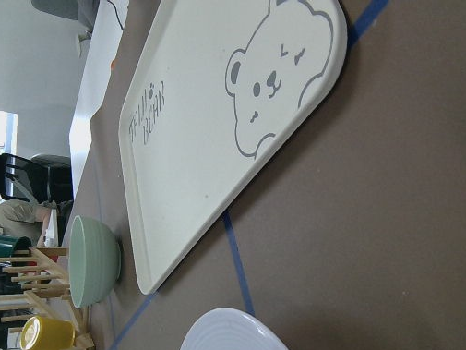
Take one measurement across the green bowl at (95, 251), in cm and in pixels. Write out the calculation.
Real span ≈ 11.8 cm
Edges: (94, 219), (94, 302)
Span in the image = 302 − 219 = 83 px
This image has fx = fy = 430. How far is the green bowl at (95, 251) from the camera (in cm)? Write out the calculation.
Distance from the camera = focal length × real span ÷ span in the image = 430 × 11.8 ÷ 83 = 61.1 cm
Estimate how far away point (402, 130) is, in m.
0.199
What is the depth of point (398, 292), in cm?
19.9
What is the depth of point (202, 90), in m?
0.390
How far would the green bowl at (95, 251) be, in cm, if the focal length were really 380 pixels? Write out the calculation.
Distance from the camera = focal length × real span ÷ span in the image = 380 × 11.8 ÷ 83 = 54.0 cm
